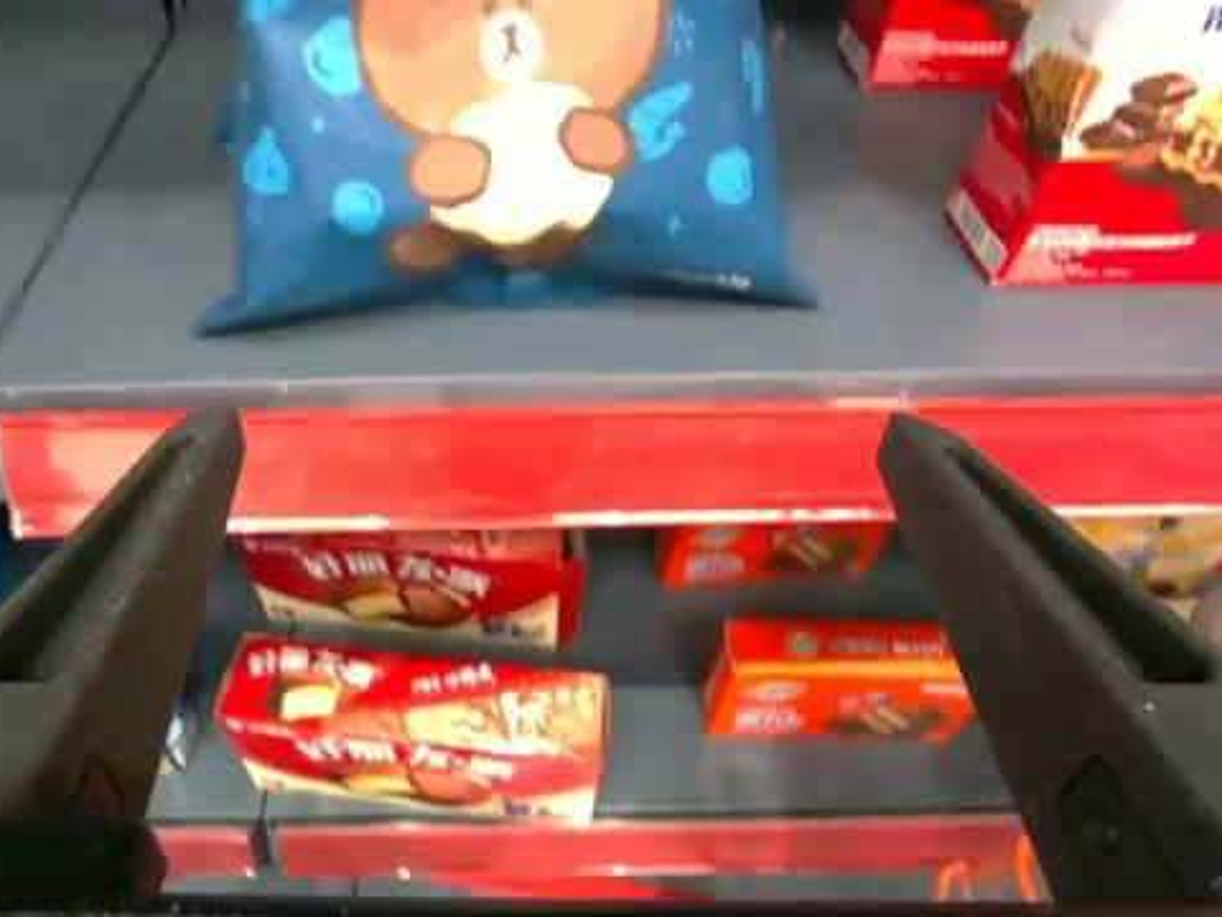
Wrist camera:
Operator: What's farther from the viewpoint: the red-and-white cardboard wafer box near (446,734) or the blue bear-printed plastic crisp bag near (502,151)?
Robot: The red-and-white cardboard wafer box
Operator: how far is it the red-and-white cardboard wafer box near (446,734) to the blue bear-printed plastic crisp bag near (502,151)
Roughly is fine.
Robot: Approximately 15 in
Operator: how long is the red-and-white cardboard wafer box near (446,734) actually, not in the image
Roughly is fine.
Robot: Approximately 9 in
